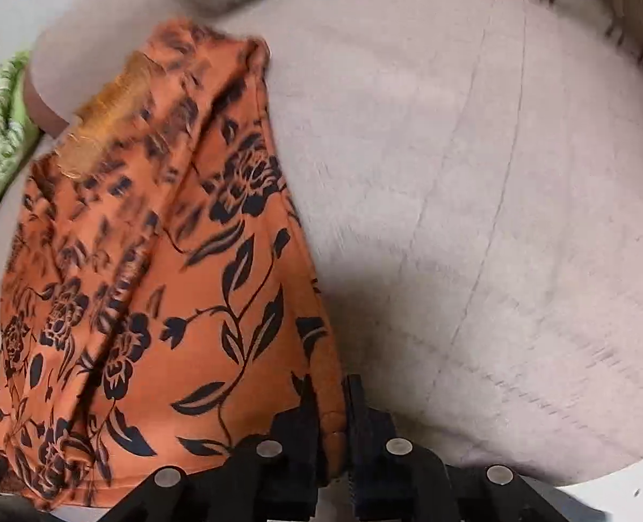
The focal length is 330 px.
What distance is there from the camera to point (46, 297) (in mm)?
240

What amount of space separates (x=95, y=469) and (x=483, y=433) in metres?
0.242

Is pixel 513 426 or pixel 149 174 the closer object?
pixel 513 426

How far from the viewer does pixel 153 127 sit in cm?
27.8

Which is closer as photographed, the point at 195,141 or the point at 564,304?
the point at 564,304

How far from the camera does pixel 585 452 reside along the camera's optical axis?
0.312 ft

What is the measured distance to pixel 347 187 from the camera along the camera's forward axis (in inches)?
7.16

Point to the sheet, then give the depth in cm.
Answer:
(510,199), 14.9 cm

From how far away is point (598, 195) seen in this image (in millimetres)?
133

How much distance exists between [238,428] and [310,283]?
3.11 inches

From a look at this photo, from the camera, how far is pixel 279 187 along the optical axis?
19.2 cm

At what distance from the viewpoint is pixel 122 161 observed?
0.277 meters

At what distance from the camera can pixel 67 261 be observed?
10.21 inches

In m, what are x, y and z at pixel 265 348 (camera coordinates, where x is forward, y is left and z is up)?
(0.156, 0.027, -0.042)

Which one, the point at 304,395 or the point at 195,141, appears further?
the point at 195,141

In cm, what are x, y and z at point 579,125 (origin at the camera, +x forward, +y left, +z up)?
(14.9, -16.2, 9.2)

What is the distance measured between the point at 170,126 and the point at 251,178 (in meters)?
0.130

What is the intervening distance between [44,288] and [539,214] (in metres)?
0.402
